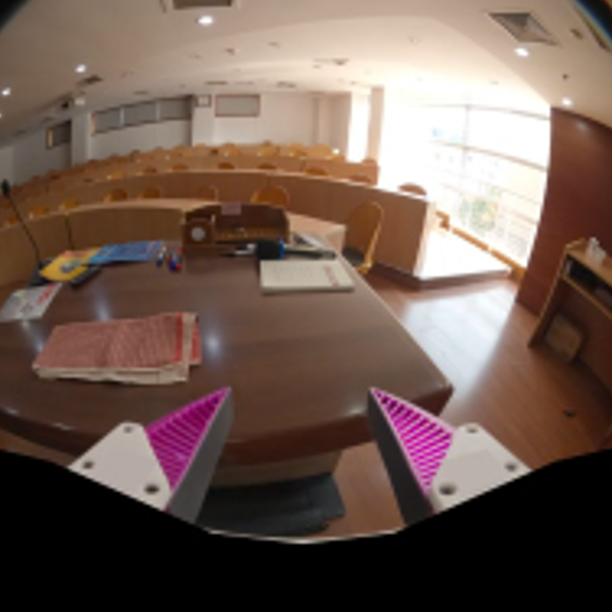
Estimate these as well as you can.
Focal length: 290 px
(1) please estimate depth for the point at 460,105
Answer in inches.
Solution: Roughly 135.3 inches from the viewpoint.
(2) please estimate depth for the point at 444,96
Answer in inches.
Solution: Roughly 140.5 inches from the viewpoint.
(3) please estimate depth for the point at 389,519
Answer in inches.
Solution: Roughly 39.2 inches from the viewpoint.
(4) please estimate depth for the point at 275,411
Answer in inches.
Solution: Roughly 17.0 inches from the viewpoint.
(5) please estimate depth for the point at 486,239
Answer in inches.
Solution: Roughly 155.5 inches from the viewpoint.
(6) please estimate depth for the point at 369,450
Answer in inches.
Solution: Roughly 53.2 inches from the viewpoint.
